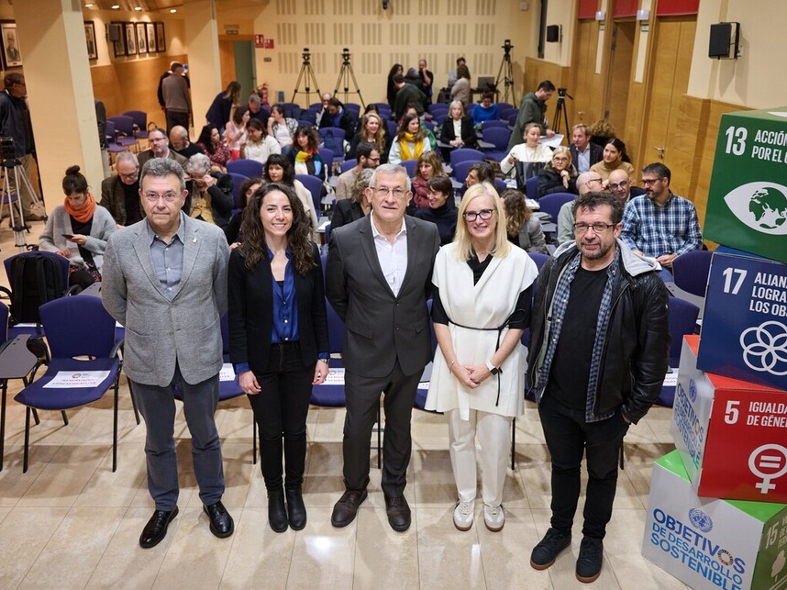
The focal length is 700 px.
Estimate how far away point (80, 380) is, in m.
4.137
